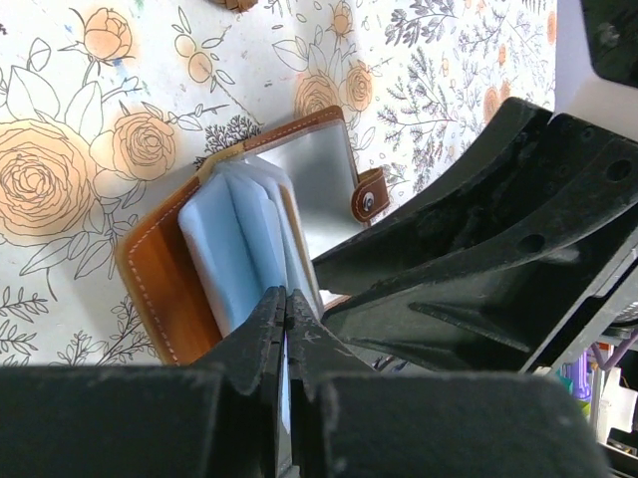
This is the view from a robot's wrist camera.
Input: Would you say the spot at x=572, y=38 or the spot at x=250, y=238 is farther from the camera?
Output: The farther one is the spot at x=572, y=38.
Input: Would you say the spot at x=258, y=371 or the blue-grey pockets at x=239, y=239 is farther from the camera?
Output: The farther one is the blue-grey pockets at x=239, y=239.
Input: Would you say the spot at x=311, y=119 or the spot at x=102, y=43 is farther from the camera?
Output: The farther one is the spot at x=311, y=119.
